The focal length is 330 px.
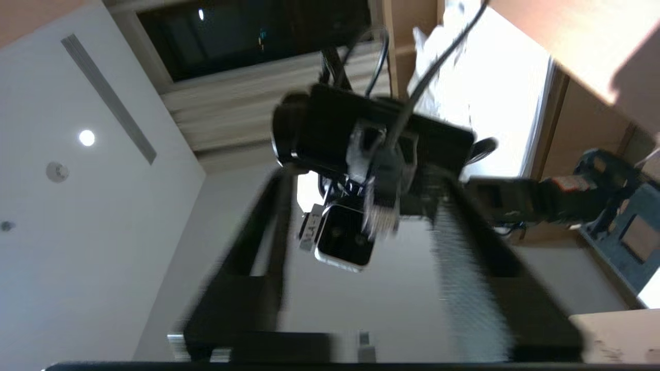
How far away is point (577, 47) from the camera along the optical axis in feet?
1.811

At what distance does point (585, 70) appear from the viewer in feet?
1.774

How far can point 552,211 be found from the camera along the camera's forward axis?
58.1cm

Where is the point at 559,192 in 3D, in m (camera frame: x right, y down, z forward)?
(0.400, 0.010, 0.578)

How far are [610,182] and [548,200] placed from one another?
0.101 meters

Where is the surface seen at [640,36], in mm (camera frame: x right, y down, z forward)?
(401, -194, 429)

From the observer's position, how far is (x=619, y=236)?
555 mm

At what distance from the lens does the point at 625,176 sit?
21.03 inches

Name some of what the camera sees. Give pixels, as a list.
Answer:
- connector (384,217)

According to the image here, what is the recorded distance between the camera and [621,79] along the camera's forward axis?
46.9 cm

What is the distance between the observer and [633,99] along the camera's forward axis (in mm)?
454

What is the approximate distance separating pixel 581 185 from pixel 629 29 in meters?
0.255

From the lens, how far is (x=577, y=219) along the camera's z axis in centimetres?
59.1
